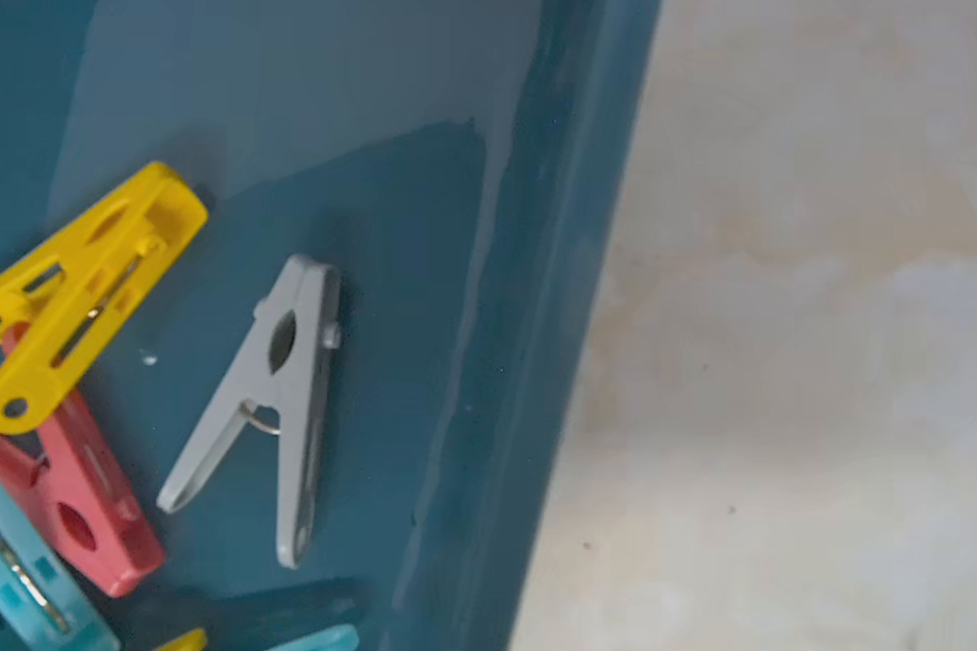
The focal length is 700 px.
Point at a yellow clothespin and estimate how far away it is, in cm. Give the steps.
Location: (76, 288)
Opposite edges: (29, 253), (117, 330)
Size in the image = √((117 - 29)² + (330 - 253)²) = 117 px
Real size ≈ 2.4 cm
Distance from the camera = focal length × real size / size in the image = 700 × 2.4 / 117 = 14.4 cm
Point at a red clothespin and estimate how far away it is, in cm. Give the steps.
Location: (76, 496)
Opposite edges: (26, 511), (99, 431)
Size in the image = √((99 - 26)² + (511 - 431)²) = 108 px
Real size ≈ 2.3 cm
Distance from the camera = focal length × real size / size in the image = 700 × 2.3 / 108 = 14.9 cm
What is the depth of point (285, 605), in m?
0.153
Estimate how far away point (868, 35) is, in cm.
13.0
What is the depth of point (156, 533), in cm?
15.7
